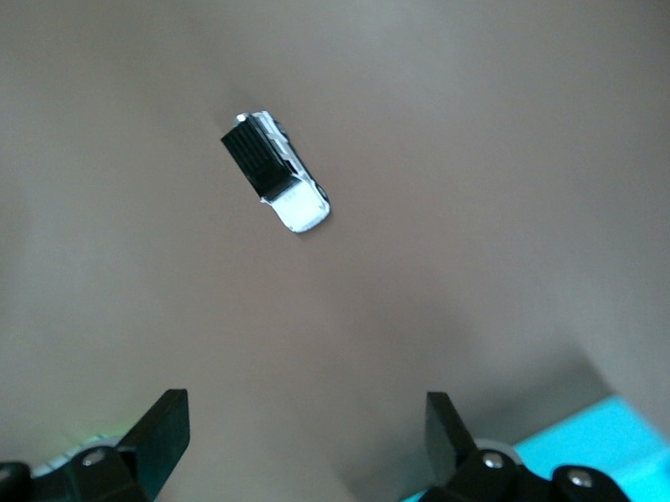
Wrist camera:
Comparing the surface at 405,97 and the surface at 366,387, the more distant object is the surface at 366,387.
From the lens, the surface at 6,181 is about 48.3 cm away.
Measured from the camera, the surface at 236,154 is 38.3 cm away.
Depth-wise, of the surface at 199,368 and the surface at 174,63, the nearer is the surface at 174,63.
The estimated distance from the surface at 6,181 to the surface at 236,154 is 31.8 cm.
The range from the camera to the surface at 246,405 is 49.0 cm.
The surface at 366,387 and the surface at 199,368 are 20.4 cm apart.
